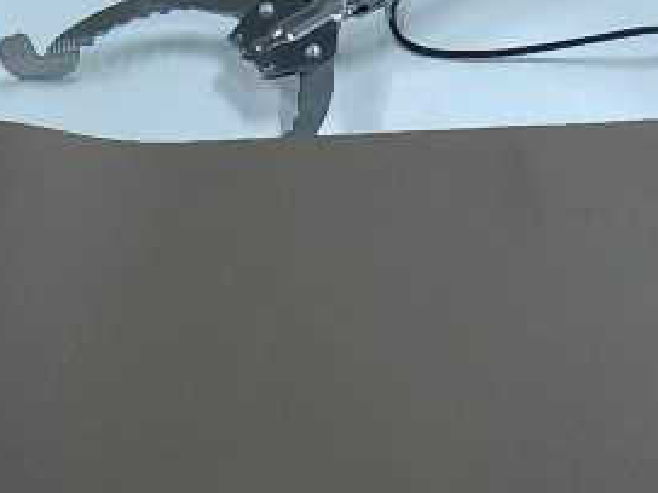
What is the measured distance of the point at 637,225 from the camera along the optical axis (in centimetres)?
29.3

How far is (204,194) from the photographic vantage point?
0.309 metres

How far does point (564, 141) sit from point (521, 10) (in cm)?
22.9

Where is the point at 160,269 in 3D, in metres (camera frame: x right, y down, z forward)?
(-0.043, 0.006, 0.292)

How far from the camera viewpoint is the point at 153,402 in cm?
26.6

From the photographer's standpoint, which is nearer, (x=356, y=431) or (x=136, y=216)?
(x=356, y=431)

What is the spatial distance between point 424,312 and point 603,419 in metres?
0.052

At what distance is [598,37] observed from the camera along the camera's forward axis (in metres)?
0.509

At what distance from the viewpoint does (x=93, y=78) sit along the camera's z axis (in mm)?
509

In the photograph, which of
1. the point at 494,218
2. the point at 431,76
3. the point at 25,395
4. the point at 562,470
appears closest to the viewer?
the point at 562,470

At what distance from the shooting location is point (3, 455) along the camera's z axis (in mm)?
258

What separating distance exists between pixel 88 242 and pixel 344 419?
88 millimetres

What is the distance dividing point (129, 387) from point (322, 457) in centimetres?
5.1

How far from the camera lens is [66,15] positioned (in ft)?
1.781

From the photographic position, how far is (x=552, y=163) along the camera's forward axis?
12.20 inches

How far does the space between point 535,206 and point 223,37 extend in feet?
0.848

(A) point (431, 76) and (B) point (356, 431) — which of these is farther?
(A) point (431, 76)

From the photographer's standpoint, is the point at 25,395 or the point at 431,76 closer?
the point at 25,395

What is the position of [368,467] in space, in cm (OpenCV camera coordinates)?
(0.9, 5.0, 25.0)

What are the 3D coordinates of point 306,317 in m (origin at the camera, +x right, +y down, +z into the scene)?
(-0.006, 0.018, 0.279)

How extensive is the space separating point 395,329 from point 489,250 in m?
0.035

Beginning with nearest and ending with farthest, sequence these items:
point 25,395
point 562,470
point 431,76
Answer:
point 562,470, point 25,395, point 431,76

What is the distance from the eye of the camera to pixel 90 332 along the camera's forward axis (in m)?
0.280
